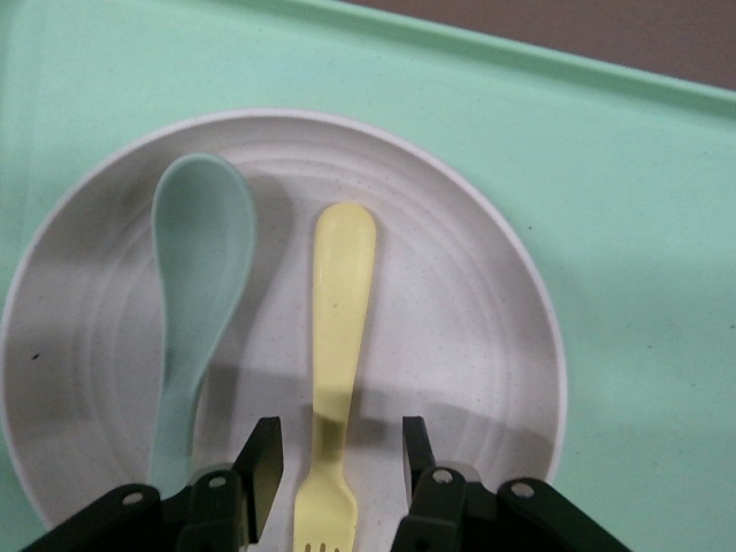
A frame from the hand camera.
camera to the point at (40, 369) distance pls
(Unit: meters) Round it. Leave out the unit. 0.16
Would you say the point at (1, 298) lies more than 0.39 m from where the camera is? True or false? false
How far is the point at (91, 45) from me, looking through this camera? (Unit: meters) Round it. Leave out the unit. 0.17
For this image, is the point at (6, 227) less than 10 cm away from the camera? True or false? false
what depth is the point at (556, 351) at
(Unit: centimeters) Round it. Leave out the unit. 15
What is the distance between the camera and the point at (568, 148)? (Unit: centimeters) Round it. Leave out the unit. 16
